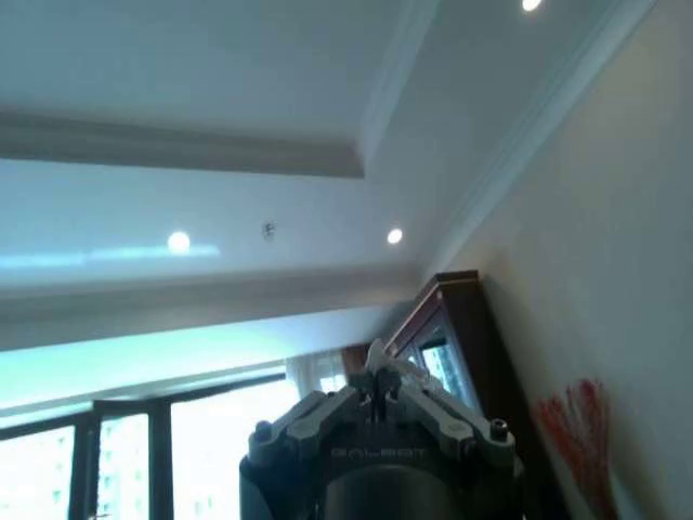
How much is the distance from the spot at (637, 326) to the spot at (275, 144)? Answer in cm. 208.1 centimetres
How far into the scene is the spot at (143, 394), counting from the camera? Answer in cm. 330.1 centimetres
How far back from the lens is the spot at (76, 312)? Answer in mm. 2282 millimetres
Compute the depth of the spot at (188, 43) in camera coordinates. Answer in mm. 1523 millimetres
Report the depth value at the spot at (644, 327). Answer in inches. 69.2 inches
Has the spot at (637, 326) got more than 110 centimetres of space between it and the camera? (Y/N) Y
